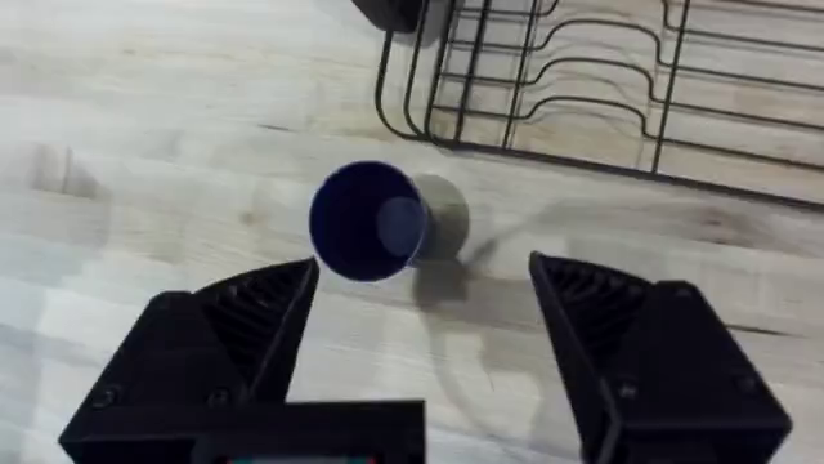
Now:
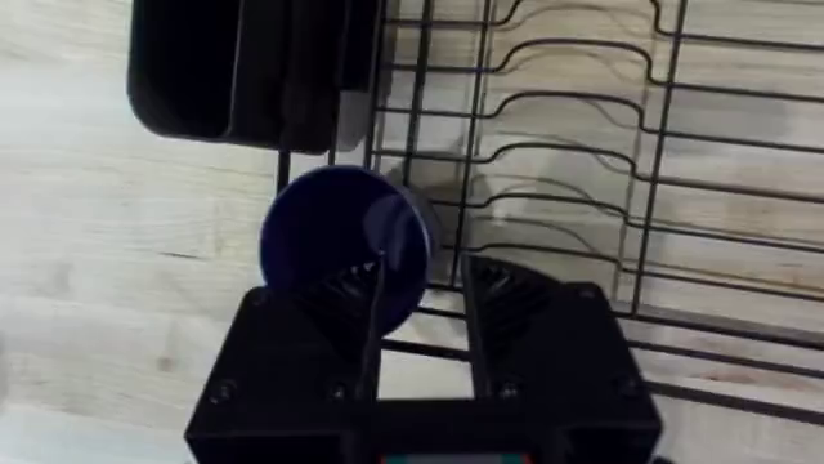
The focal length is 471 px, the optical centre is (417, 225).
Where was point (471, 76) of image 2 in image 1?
out of view
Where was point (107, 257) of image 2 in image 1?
[212, 126]
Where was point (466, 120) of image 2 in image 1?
[524, 23]
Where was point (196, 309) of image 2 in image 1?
[281, 172]
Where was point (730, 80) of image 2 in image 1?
out of view
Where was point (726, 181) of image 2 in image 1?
[735, 76]
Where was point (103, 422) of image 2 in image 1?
[186, 268]
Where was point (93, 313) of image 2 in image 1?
[192, 174]
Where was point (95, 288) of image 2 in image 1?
[198, 152]
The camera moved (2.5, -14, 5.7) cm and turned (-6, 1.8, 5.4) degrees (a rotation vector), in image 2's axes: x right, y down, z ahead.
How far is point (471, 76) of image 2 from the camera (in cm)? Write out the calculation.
Match in image 1: out of view, so can't triangulate
Estimated depth ≈ 30.2 cm
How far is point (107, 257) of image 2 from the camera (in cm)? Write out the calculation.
Match in image 1: (212, 126)
Lens distortion: small
Without the rotation = (212, 126) rotated by (6, -1.8, -5.4) degrees = (177, 93)
Parallax in y = 93 − 257 = -164 px
Pixels from centre = 93 − 225 = -132 px
Depth = (focal length × move down − pixels from centre × move ahead) ÷ parallax = (471 × (-14) − (-132) × 5.7) ÷ (-164) = (-6594 − (-752.4)) ÷ (-164) = -5841.6 ÷ (-164) = 35.6 cm
